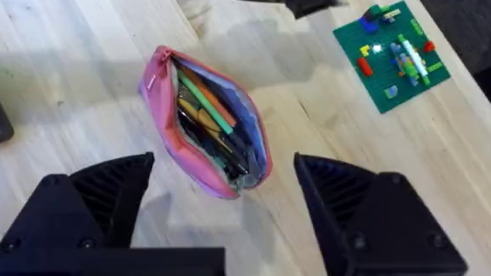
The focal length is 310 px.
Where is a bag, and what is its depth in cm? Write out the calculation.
Pixel: (210, 129)
Edge pixels: (153, 55), (257, 185)
Size in the image = √((257 − 153)² + (185 − 55)²) = 166 px
Real size ≈ 21.4 cm
Distance = focal length × real size / size in the image = 310 × 21.4 / 166 = 40.0 cm
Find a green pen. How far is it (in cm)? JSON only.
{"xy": [204, 102], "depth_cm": 41.5}
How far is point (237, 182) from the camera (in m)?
0.411
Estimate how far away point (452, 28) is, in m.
1.733
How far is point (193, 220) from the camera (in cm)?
42.9
